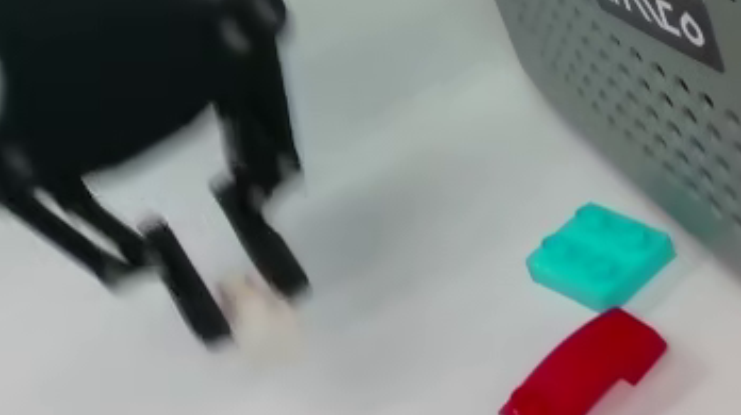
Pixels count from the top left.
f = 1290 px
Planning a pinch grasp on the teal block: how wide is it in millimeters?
approx. 32 millimeters

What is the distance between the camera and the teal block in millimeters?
approx. 393 millimeters

